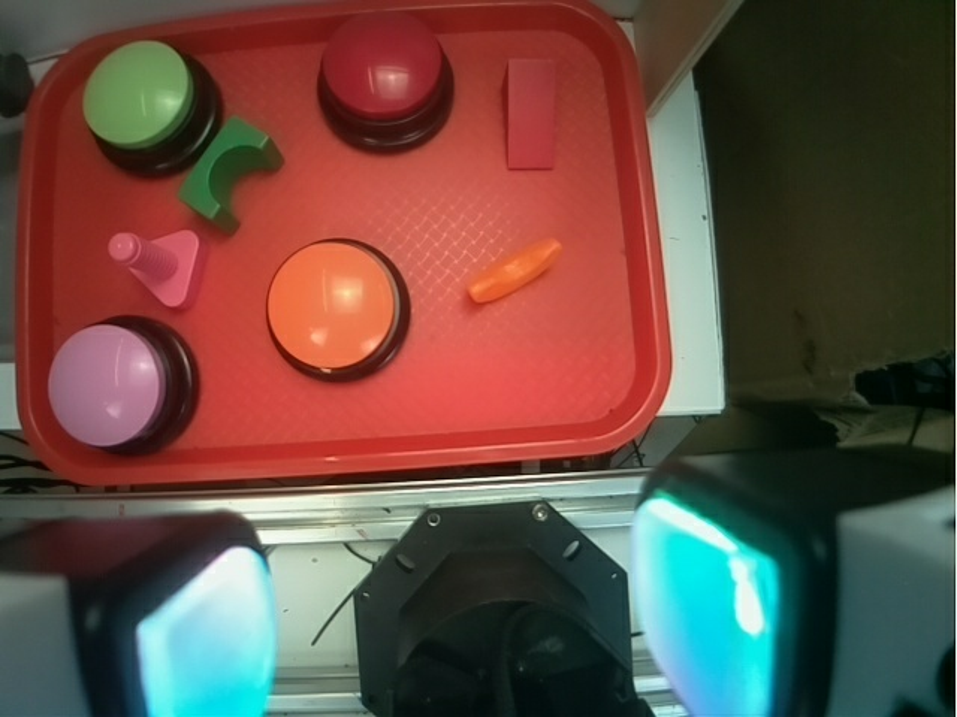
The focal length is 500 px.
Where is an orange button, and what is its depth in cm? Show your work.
Position in the image: (334, 306)
Opposite edges: (266, 310), (408, 310)
Size in pixels = 408 − 266 = 142 px
Actual size ≈ 8.2 cm
Distance = focal length × actual size ÷ size in pixels = 500 × 8.2 ÷ 142 = 28.9 cm
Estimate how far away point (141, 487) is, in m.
0.308
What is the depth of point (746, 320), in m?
0.366
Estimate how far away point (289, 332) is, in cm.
28.2
